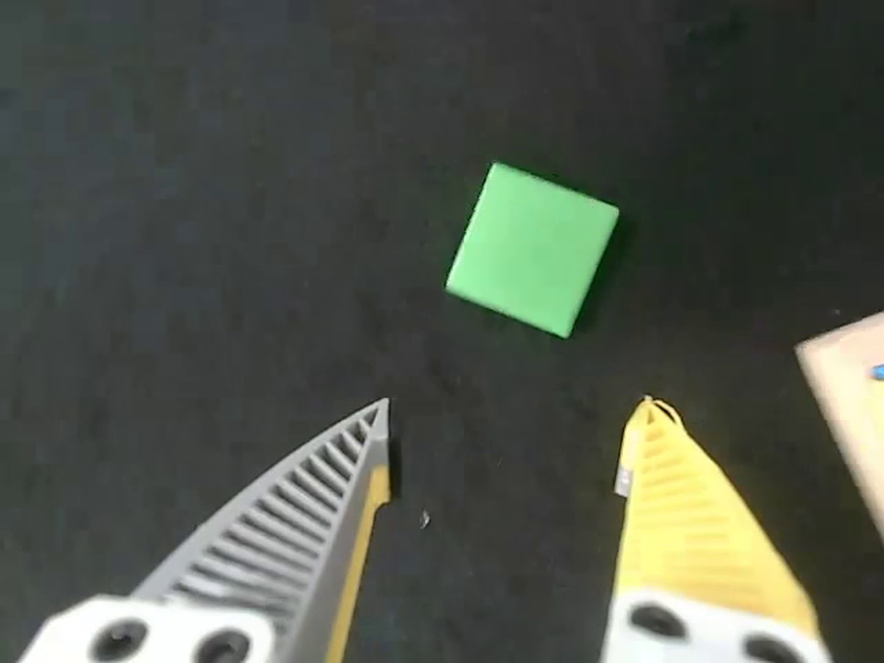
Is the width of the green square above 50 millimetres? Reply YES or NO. NO
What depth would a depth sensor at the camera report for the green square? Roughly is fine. 160 millimetres
